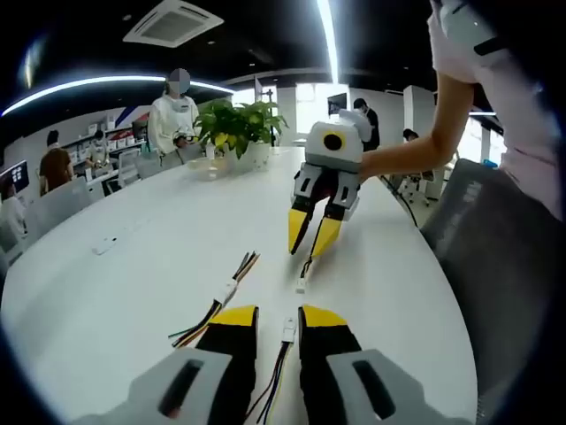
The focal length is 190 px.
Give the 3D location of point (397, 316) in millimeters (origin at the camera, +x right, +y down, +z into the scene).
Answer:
(117, 98, 144)

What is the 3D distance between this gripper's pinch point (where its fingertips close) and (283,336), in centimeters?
5.4

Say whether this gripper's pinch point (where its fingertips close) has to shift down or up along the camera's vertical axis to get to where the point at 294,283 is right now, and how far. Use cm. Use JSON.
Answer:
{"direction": "down", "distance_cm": 2.1}

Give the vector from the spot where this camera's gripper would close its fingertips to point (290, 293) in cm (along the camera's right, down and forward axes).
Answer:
(1.1, 2.8, 6.5)

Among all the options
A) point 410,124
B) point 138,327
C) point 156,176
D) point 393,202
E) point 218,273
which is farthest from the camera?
point 410,124

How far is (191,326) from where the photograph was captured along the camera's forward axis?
0.473 feet

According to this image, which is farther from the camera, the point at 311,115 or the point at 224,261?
the point at 311,115

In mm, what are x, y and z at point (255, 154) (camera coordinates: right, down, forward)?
(-105, -251, 686)

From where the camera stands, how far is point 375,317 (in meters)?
0.150

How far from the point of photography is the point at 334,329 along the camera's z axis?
80 mm

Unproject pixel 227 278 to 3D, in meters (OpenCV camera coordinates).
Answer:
(-0.065, 0.070, 0.209)

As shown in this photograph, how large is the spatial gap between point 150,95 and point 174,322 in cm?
563.8

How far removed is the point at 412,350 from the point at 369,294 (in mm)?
84

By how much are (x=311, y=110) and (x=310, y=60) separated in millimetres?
1461

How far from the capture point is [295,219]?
0.678 feet

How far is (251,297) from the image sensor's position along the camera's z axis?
0.183 meters

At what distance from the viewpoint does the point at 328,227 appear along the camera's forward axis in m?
0.195

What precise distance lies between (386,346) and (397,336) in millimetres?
17

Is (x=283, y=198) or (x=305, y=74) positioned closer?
(x=283, y=198)

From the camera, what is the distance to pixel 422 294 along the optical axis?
0.532 ft

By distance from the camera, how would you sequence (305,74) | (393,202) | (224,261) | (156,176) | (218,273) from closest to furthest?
1. (218,273)
2. (224,261)
3. (393,202)
4. (156,176)
5. (305,74)

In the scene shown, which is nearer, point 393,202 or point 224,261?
point 224,261

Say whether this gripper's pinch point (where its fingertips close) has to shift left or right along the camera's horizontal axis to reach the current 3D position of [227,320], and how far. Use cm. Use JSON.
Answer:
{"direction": "left", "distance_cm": 2.7}

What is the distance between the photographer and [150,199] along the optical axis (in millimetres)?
496

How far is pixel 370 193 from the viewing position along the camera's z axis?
48.3cm

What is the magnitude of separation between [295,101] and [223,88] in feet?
7.179

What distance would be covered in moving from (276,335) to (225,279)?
0.315 ft
